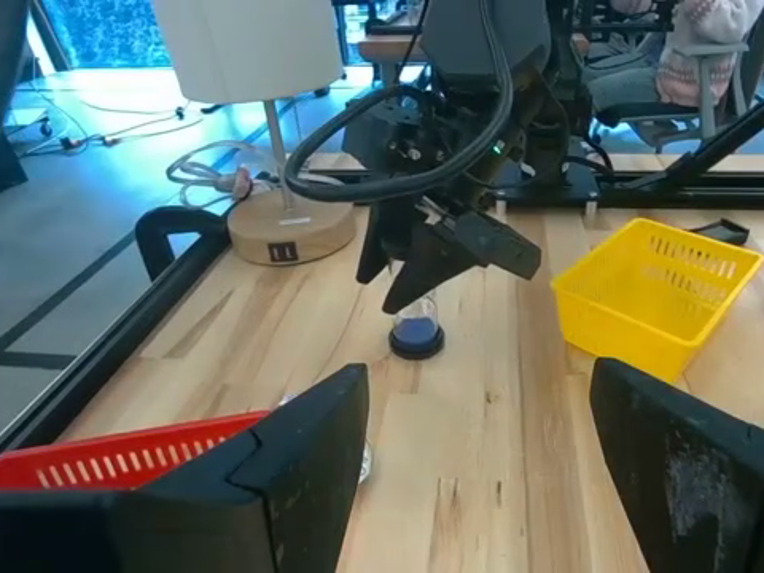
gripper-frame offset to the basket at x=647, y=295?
right: 18.0 cm, down: 11.0 cm, forward: 35.0 cm

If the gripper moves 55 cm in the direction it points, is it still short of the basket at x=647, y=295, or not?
no

